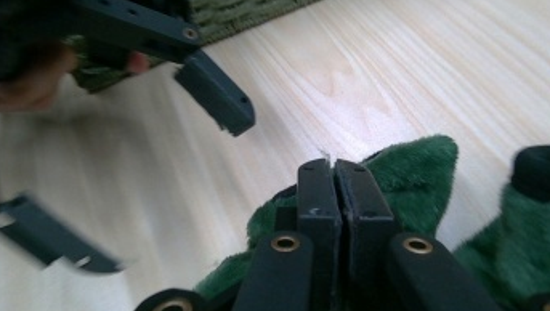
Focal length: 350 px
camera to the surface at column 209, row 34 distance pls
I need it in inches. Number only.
9.8
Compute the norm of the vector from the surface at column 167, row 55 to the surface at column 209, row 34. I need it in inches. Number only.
4.0
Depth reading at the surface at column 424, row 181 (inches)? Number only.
4.9
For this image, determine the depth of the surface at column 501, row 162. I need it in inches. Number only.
7.1
